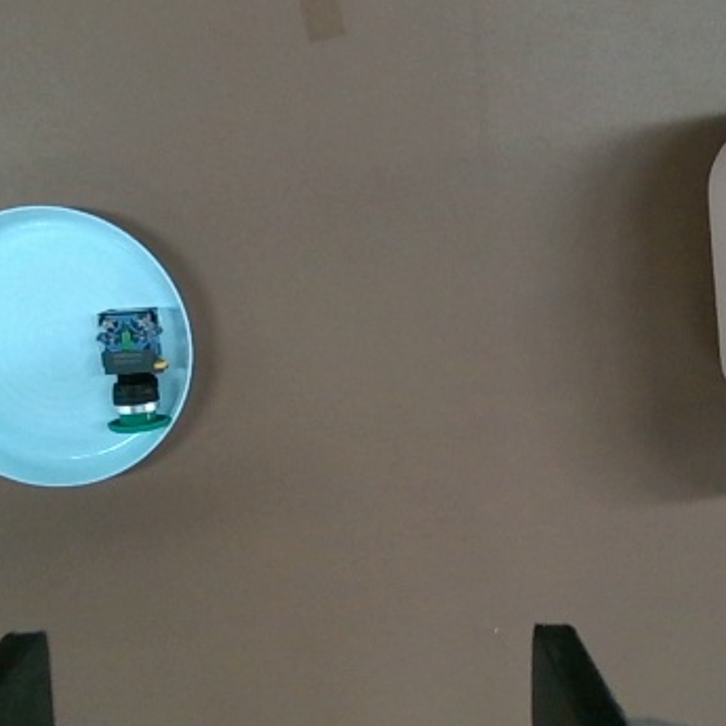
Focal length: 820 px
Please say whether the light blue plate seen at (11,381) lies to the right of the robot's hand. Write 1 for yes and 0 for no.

0

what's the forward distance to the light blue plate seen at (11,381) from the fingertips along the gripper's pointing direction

About 0.380 meters.

